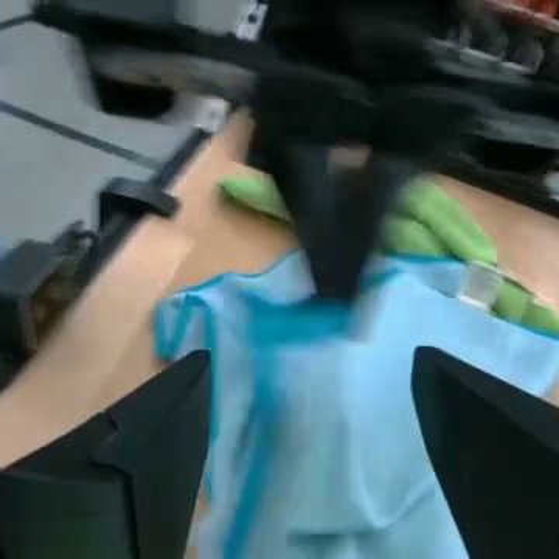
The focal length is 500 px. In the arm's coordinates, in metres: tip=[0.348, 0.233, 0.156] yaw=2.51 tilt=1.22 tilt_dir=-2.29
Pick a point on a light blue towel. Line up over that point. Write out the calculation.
Light blue towel: at (320, 480)
Going straight down, the gripper lands: below the image
Gap right in the image ≈ 0.051 m
Gap up in the image ≈ 0.049 m
Image right, in the arm's axes = (cos(yaw), sin(yaw)) = (cos(2.51), sin(2.51)) = (-0.807, 0.590)
Image up, in the arm's axes = (-sin(yaw), cos(yaw)) = (-0.590, -0.807)
Move = gap right * image right + gap up * image up = 0.051 * (-0.807, 0.590) + 0.049 * (-0.590, -0.807) = (-0.070, -0.009) m
Target = tip + move = (0.348, 0.233) + (-0.070, -0.009) = (0.278, 0.224) m
Length of the move = sqrt((-0.070)^2 + (-0.009)^2) = 0.071 m
Already lined up (within 0.02 m)? 0.071 >= 0.02, so no
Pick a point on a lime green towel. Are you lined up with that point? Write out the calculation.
Lime green towel: at (427, 230)
Going straight down, the gripper lands: below the image
Gap right in the image ≈ 0.170 m
Gap up in the image ≈ 0.296 m
Image right, in the arm's axes = (cos(yaw), sin(yaw)) = (cos(2.51), sin(2.51)) = (-0.807, 0.590)
Image up, in the arm's axes = (-sin(yaw), cos(yaw)) = (-0.590, -0.807)
Move = gap right * image right + gap up * image up = 0.170 * (-0.807, 0.590) + 0.296 * (-0.590, -0.807) = (-0.312, -0.139) m
Target = tip + move = (0.348, 0.233) + (-0.312, -0.139) = (0.036, 0.094) m
Length of the move = sqrt((-0.312)^2 + (-0.139)^2) = 0.342 m
Lined up (within 0.02 m)? 0.342 >= 0.02, so no
